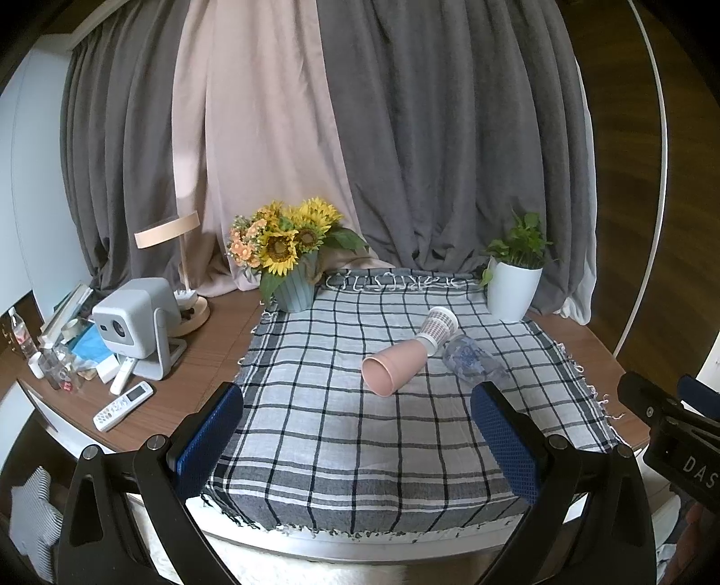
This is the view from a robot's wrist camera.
Can you measure the checked cloth near (x=342, y=432) to the white plant pot near (x=513, y=288)? I need it in inches. Tell me briefly. Just about 19.5 inches.
Which is closer to the camera if you compare the white plant pot near (x=513, y=288) and the checked cloth near (x=342, y=432)? Tell me briefly. Going with the checked cloth.
Report the depth value at the white patterned paper cup near (x=435, y=329). I need it in inches. Tell me briefly. Depth: 20.8 inches.
